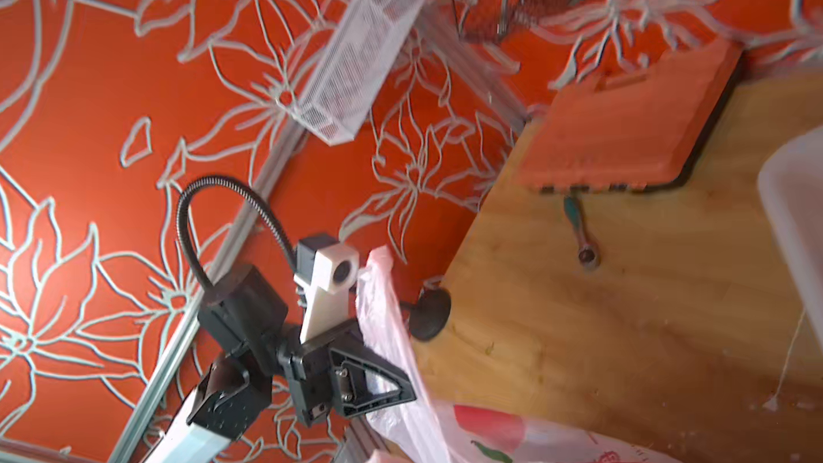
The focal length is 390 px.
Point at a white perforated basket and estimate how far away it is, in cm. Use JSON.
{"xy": [375, 26], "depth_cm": 61.5}
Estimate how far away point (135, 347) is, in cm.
72.3
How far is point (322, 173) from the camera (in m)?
0.783
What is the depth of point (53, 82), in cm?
59.6
